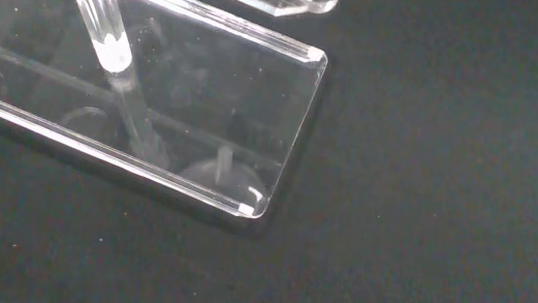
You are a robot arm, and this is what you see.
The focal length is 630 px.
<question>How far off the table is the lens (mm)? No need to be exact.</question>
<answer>~296 mm</answer>
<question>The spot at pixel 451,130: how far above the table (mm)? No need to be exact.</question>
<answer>~0 mm</answer>
